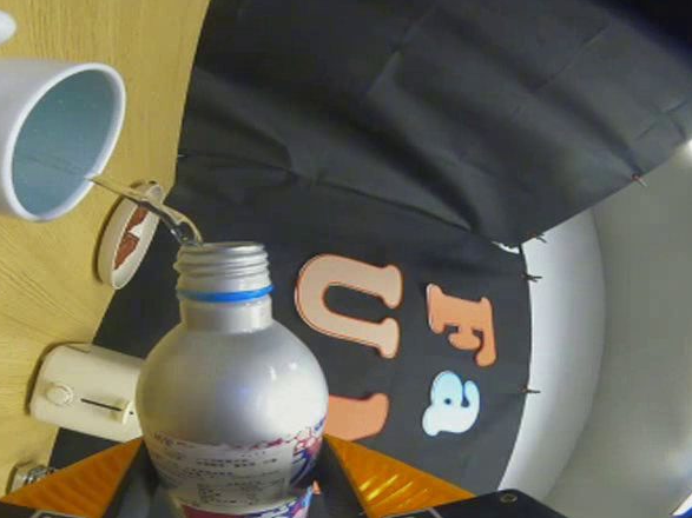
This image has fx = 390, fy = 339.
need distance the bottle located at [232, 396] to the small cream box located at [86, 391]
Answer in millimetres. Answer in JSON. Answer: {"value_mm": 380}
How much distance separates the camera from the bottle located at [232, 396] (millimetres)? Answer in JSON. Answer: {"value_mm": 93}
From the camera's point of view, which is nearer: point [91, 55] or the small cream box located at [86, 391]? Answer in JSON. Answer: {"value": "point [91, 55]"}
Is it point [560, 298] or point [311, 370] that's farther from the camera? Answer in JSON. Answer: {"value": "point [560, 298]"}
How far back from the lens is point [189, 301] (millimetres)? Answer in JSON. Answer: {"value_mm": 100}
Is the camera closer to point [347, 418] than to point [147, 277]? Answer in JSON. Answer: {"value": false}
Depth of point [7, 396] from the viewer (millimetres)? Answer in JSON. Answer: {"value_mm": 252}
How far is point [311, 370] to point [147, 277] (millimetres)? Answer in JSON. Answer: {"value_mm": 683}
